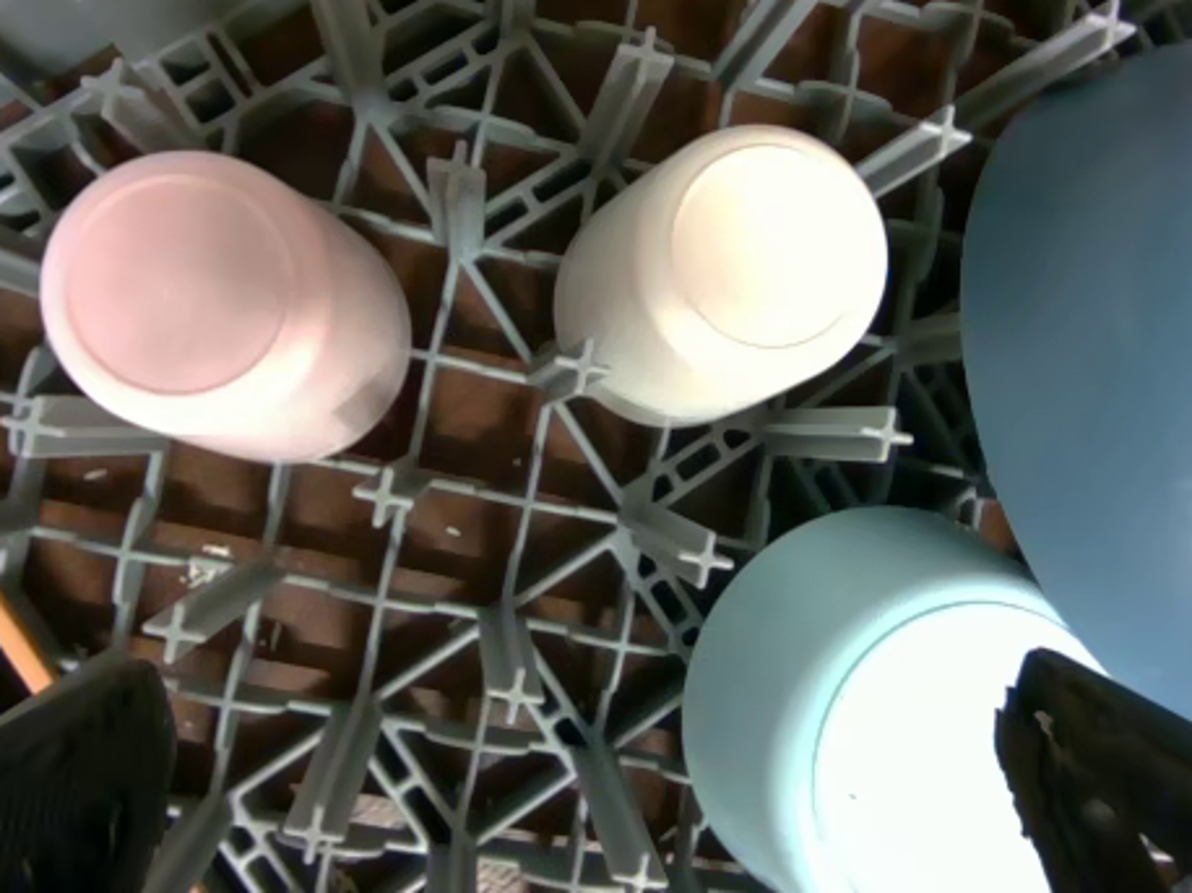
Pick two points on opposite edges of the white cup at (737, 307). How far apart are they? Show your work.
True size ≈ 5.6 cm
Opposite edges: (656, 166), (785, 389)
Size in the image = √((785 − 656)² + (389 − 166)²) = 258 px
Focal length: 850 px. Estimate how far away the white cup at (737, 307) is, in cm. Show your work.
Depth = focal length × true size / size in the image = 850 × 5.6 / 258 = 18.4 cm
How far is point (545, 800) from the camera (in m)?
0.274
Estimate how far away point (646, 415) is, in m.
0.248
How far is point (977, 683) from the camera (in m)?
0.197
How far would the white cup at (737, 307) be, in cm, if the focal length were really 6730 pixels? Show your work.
Depth = focal length × true size / size in the image = 6730 × 5.6 / 258 = 146.1 cm
